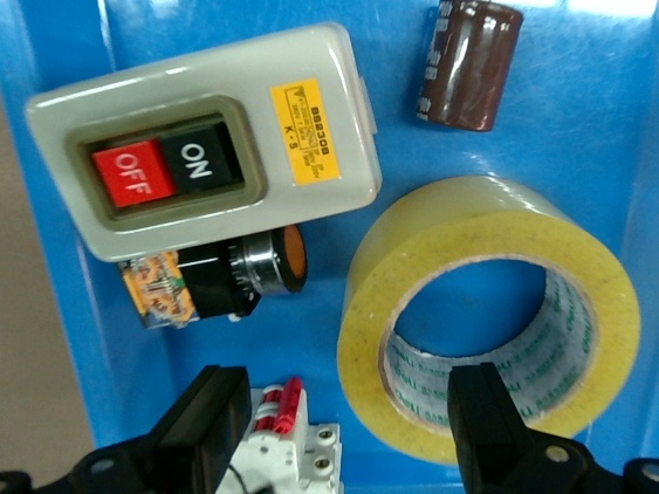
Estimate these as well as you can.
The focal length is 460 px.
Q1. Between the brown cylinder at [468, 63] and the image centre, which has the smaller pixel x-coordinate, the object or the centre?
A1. the centre

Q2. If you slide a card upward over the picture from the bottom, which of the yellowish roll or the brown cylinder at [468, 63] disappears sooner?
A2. the yellowish roll

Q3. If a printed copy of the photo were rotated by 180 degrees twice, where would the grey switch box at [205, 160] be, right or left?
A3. left

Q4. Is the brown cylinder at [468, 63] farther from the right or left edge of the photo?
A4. left

